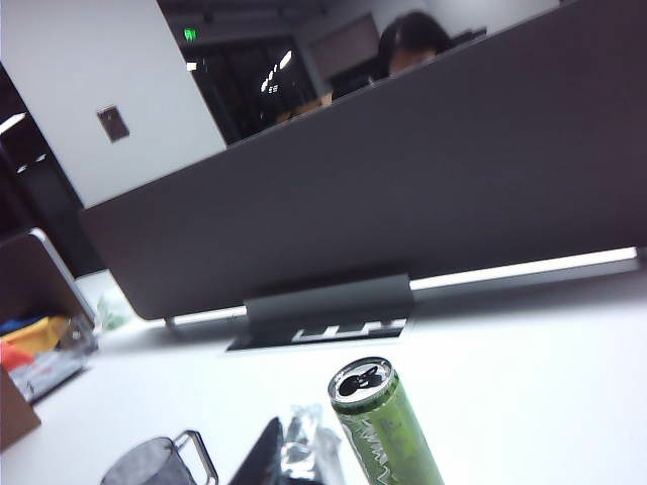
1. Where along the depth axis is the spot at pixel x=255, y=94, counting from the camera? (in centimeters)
Approximately 446.0 centimeters.
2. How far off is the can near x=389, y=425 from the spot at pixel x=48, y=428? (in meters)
Approximately 0.808 meters.
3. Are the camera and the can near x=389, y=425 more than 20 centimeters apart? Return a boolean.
True
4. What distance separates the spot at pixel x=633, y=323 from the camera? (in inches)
Approximately 19.7 inches.
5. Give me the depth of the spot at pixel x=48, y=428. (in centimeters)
Approximately 86.4 centimeters.
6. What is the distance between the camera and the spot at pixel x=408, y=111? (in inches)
Approximately 24.9 inches.
